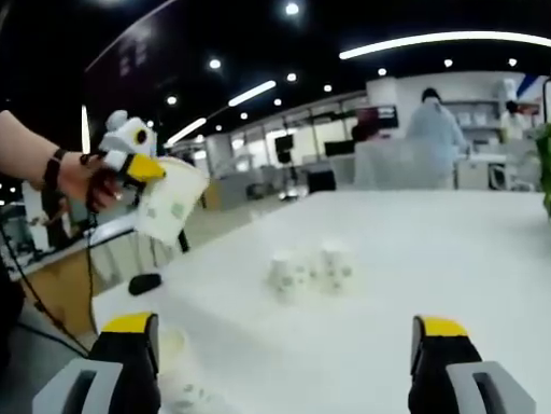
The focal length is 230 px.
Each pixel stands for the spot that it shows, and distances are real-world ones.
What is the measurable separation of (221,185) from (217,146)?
3.280 feet

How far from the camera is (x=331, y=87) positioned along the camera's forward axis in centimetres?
480.3

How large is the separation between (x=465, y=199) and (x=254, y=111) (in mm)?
5332

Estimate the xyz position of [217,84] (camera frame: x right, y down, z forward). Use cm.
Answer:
(-116.2, -245.2, 401.2)

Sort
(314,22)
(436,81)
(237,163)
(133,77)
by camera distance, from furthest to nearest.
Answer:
(237,163) → (436,81) → (314,22) → (133,77)

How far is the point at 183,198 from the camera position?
0.227 m

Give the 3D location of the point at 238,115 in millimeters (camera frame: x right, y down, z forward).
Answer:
(-918, -2237, 5258)

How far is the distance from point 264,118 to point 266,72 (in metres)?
1.484

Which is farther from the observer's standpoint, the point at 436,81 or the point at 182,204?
the point at 436,81

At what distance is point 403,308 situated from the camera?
270 millimetres

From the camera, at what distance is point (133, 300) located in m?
0.428

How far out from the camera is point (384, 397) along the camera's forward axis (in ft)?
0.480

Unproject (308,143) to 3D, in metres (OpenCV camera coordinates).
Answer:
(0.795, -1.545, 5.411)

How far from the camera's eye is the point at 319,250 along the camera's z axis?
53.6 cm

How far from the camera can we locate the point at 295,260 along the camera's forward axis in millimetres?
342

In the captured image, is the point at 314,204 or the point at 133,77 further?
the point at 314,204

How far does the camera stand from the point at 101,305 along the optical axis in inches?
16.01

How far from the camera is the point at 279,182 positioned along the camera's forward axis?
521.0 cm

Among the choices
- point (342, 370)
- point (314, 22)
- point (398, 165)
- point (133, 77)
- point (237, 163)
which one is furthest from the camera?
point (237, 163)

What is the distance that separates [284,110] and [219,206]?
9.267 ft

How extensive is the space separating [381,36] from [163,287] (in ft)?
13.812

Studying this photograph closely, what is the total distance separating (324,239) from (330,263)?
0.880 ft
